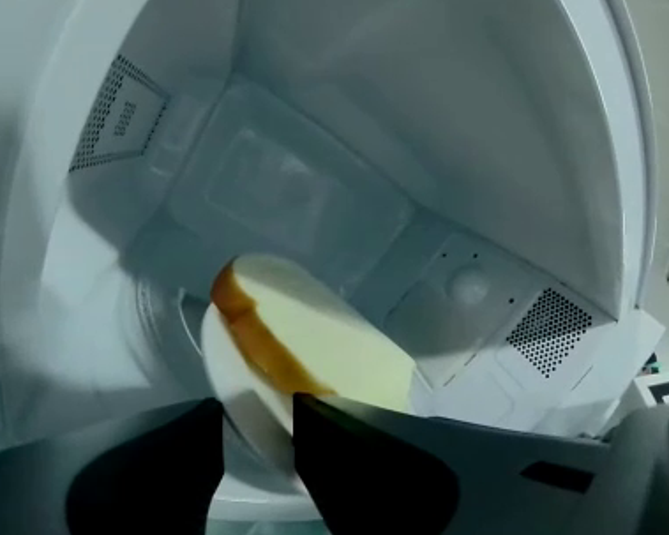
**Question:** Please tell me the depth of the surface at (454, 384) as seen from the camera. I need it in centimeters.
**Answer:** 23.1

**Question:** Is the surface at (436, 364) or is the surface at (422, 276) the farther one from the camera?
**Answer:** surface at (422, 276)

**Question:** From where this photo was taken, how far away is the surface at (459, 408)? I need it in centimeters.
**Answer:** 21.8

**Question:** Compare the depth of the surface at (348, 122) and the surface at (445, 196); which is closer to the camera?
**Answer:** surface at (348, 122)

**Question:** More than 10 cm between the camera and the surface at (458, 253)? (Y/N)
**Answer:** Y

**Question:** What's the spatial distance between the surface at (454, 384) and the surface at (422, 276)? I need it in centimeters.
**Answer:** 12.4

